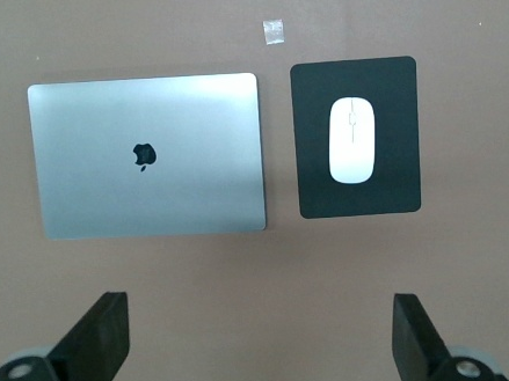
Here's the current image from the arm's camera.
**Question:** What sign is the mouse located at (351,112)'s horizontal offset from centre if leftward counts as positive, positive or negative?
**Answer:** Negative

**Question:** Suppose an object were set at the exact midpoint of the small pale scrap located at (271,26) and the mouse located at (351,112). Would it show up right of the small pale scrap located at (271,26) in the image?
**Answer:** Yes

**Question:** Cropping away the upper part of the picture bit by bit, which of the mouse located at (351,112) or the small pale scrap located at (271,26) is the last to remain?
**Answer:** The mouse

